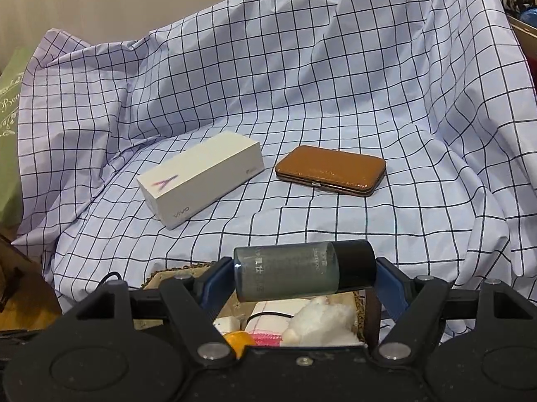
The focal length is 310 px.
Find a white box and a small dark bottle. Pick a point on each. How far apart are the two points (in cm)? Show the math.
White box: pixel (194, 179), depth: about 39.9 cm
Small dark bottle: pixel (315, 268), depth: about 12.6 cm
Gap across the image: about 16.2 cm
Depth gap = 39.9 - 12.6 = 27.3 cm
Total distance = sqrt(gap across the image^2 + depth gap^2) = sqrt(16.2^2 + 27.3^2) = 31.7 cm
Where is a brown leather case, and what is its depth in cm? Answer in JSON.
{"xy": [340, 171], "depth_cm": 42.4}
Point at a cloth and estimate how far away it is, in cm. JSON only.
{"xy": [407, 69], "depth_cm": 52.5}
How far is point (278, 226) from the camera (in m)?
0.367
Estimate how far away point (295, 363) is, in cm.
5.3
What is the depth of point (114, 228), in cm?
41.6
